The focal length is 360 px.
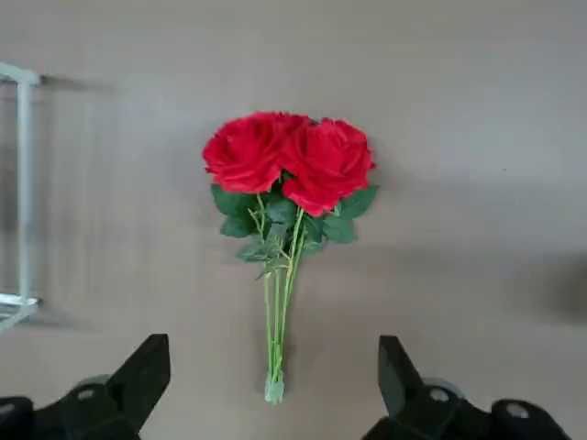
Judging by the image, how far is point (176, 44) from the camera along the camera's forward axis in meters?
0.43

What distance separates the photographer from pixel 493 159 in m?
0.45

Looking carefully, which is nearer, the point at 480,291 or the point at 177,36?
the point at 177,36

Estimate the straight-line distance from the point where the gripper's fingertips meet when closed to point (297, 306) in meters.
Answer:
0.34

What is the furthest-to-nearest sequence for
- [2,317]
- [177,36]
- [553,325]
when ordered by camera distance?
[553,325] → [2,317] → [177,36]

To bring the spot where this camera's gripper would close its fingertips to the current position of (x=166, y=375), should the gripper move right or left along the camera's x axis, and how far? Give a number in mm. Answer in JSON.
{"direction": "left", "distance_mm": 41}

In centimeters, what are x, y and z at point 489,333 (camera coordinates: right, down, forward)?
(27.2, 15.2, 49.5)

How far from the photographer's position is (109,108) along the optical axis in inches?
17.55

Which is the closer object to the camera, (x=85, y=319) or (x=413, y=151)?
(x=413, y=151)

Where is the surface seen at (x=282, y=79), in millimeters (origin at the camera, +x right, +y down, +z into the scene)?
(-15, -179, 437)

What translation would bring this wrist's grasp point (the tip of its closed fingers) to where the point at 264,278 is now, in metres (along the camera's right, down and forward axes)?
(-0.033, 0.021, 0.327)

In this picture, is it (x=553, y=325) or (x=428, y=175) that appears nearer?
(x=428, y=175)

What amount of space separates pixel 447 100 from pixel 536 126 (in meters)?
0.12

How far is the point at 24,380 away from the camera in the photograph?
521 mm

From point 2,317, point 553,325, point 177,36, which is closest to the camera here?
point 177,36

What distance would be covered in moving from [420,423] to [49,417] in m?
0.10

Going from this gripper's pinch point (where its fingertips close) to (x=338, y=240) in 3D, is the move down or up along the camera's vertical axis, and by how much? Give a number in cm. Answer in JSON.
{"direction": "up", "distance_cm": 3.1}

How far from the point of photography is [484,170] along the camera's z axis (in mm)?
453

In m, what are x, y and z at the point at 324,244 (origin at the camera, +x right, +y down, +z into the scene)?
(0.039, 0.026, 0.478)

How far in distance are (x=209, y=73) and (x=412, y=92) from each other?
0.25 m

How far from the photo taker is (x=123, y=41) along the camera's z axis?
430 mm

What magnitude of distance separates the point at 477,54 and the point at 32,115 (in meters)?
0.56

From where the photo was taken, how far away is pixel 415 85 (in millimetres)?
435

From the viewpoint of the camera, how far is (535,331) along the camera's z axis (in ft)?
1.62

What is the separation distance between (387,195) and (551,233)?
22.5cm

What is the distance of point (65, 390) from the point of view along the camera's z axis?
1.716ft

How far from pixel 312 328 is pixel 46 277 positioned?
0.38 meters
